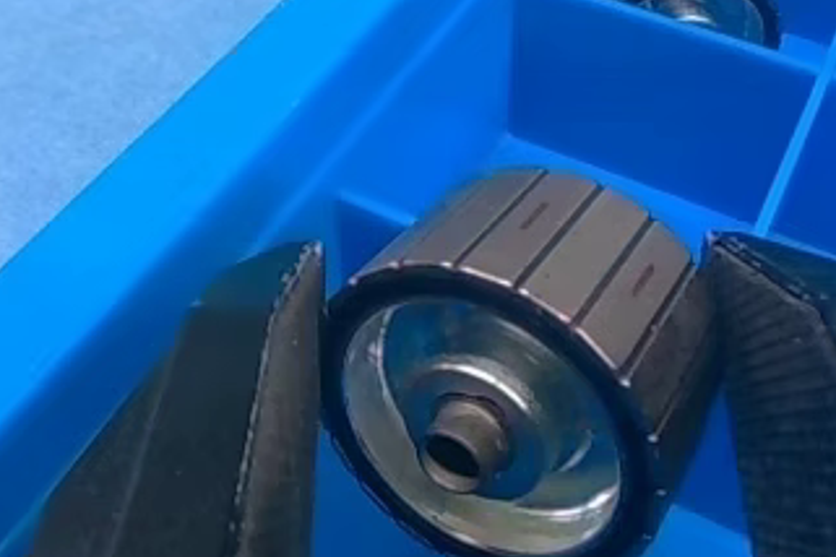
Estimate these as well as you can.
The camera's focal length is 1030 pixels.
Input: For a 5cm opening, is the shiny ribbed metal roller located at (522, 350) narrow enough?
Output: yes
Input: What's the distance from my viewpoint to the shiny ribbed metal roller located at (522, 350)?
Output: approx. 9.8cm
